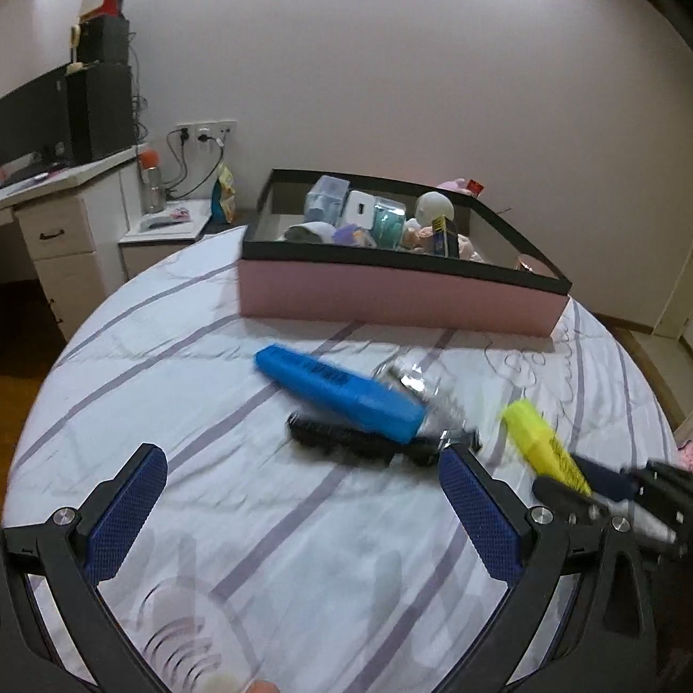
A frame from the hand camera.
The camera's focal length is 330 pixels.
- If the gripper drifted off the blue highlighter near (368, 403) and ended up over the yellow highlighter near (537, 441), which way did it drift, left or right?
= right
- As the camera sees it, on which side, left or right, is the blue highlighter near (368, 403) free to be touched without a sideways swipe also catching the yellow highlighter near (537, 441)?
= left
